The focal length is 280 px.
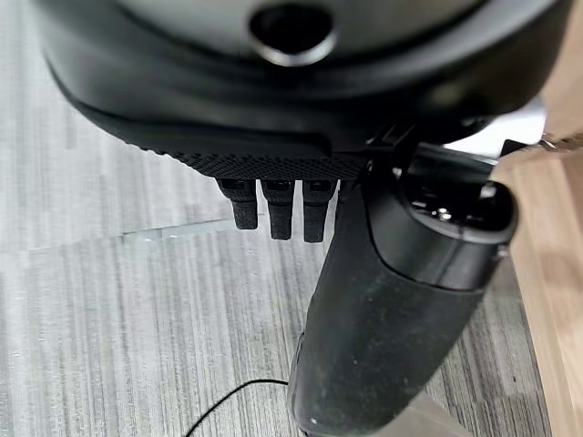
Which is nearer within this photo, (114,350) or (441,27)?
(441,27)

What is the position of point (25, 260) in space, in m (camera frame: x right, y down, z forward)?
(-0.584, 0.064, 0.582)

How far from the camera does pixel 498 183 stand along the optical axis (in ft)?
0.230

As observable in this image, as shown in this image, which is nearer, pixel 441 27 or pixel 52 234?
pixel 441 27

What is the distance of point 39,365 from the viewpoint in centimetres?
55.6

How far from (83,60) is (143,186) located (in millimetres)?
661

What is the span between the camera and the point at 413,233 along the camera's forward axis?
0.193ft

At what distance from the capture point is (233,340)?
1.915 ft

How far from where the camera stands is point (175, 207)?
61.8 cm

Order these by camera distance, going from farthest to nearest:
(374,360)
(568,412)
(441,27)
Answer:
(568,412) → (374,360) → (441,27)

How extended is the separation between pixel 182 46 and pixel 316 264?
57.9cm

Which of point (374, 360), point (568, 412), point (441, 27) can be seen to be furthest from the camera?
point (568, 412)

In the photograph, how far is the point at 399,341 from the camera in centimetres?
7.3

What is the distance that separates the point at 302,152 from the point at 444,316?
51 mm

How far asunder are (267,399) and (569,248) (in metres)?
0.679

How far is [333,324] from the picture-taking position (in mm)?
82

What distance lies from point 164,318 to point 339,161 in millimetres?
625

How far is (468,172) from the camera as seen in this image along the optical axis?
6.4 cm

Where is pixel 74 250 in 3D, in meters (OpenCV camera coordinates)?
(-0.486, 0.044, 0.591)

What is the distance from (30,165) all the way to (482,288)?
863 millimetres

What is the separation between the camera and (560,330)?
0.538m

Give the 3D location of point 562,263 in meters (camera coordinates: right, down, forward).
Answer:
(0.511, 0.066, 0.553)

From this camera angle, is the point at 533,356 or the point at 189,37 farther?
the point at 533,356
